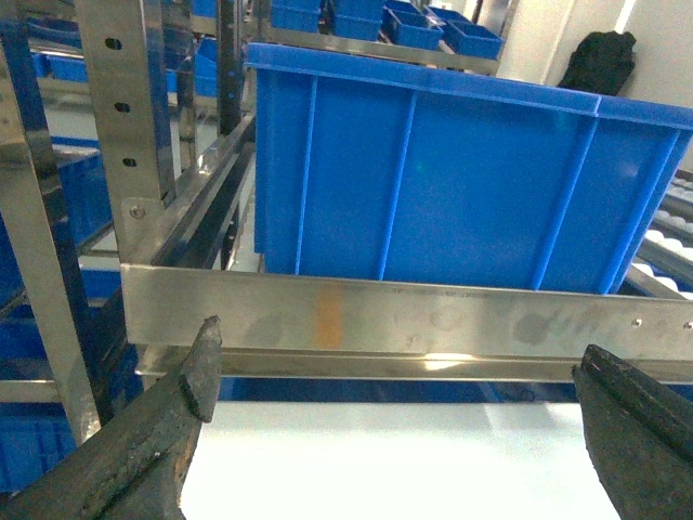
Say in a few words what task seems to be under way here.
Handling storage bins

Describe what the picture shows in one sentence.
Two dark gripper fingers reach in from the bottom corners over a white surface, facing a metal frame that holds a big blue container, with more blue containers behind it.

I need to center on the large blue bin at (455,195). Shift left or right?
right

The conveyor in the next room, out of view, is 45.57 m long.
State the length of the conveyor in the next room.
The conveyor in the next room is 45.57 m long.

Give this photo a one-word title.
Storage

